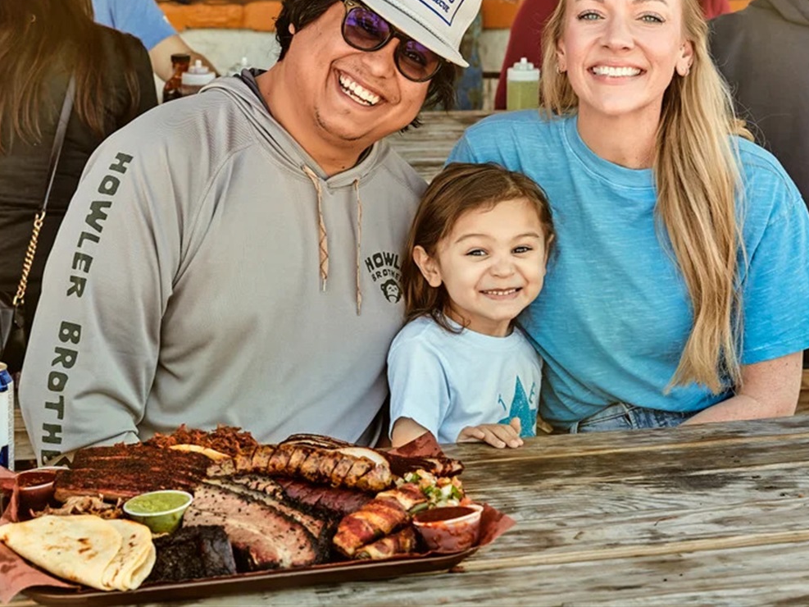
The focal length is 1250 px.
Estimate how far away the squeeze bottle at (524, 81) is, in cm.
485.2
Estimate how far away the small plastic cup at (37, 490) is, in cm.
168.7
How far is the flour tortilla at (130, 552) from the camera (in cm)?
150.9
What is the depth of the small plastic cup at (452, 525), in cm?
161.4
